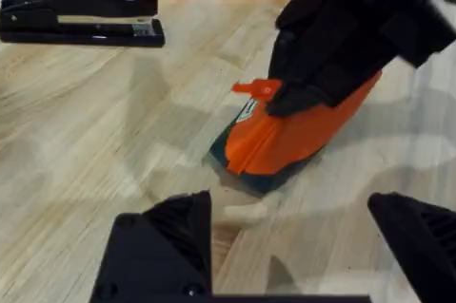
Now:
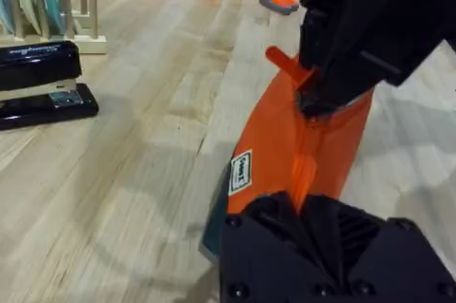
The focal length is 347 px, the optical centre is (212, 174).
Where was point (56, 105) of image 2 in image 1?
[135, 34]
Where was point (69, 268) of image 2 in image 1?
[122, 145]
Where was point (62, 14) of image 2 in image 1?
out of view
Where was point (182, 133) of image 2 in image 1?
[222, 74]
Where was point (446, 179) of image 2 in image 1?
[434, 166]
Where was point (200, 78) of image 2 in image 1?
[253, 31]
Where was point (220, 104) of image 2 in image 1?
[261, 57]
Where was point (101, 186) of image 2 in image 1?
[153, 100]
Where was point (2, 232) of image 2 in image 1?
[87, 113]
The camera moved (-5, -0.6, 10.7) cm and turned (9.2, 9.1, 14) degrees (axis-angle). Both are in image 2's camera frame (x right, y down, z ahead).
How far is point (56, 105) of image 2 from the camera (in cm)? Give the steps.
Match in image 1: (135, 34)
Lens distortion: small
Without the rotation = (135, 34) rotated by (-9.2, -9.1, -14) degrees = (54, 118)
Shift in y = 118 - 105 = 13 px
Pixels from centre = 118 - 174 = -56 px
Depth = (focal length · move down - pixels from centre · move ahead) / shift = (347 · (-0.6) - (-56) · 10.7) / 13 = (-208.2 - (-599.2)) / 13 = 391 / 13 = 30.1 cm
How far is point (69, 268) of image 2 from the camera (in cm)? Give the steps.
Match in image 1: (122, 145)
Lens distortion: small
Without the rotation = (122, 145) rotated by (-9.2, -9.1, -14) degrees = (62, 231)
Shift in y = 231 - 268 = -37 px
Pixels from centre = 231 - 174 = 57 px
Depth = (focal length · move down - pixels from centre · move ahead) / shift = (347 · (-0.6) - 57 · 10.7) / (-37) = (-208.2 - 609.9) / (-37) = -818.1 / (-37) = 22.1 cm
